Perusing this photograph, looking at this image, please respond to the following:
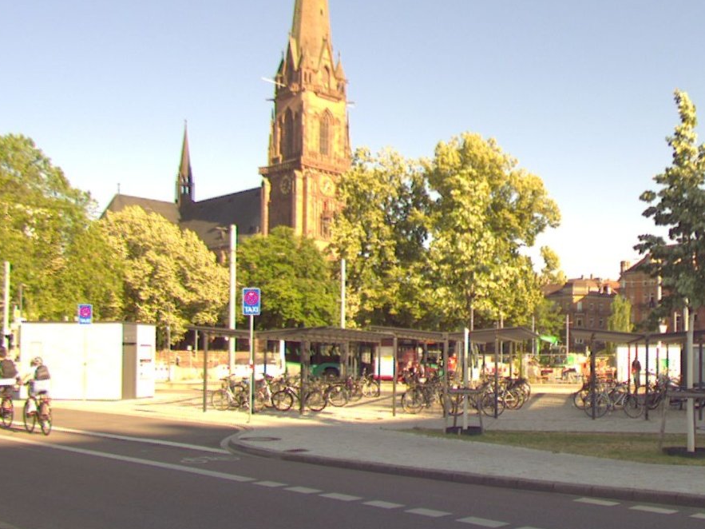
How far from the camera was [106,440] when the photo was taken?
54.9 ft

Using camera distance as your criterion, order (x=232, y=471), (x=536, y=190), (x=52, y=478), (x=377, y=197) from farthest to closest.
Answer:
(x=377, y=197) → (x=536, y=190) → (x=232, y=471) → (x=52, y=478)

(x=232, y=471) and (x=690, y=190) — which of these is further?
(x=690, y=190)

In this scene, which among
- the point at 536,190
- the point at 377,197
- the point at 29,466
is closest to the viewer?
the point at 29,466

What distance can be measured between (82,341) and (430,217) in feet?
132

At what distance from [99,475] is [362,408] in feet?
54.6

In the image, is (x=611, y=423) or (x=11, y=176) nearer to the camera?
(x=611, y=423)

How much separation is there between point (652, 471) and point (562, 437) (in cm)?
831

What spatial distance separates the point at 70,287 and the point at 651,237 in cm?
7016

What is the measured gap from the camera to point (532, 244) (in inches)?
2640

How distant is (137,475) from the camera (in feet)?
35.8

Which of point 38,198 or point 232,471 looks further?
point 38,198

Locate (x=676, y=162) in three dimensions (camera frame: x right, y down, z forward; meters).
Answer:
(5.51, -1.72, 13.02)

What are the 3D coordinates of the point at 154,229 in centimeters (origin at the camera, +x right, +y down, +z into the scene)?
(-1920, -316, 8536)

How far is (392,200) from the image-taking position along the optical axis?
75506 millimetres

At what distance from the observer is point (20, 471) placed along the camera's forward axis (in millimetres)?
11538

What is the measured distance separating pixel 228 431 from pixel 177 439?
1708mm

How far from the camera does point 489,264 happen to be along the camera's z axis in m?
18.5

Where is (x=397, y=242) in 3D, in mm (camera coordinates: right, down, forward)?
(4115, -1860, 70376)

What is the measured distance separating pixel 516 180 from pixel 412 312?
1352 centimetres

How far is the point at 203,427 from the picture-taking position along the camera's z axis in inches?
748

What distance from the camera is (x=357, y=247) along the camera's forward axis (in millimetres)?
69147

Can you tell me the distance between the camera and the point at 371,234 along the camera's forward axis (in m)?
70.5
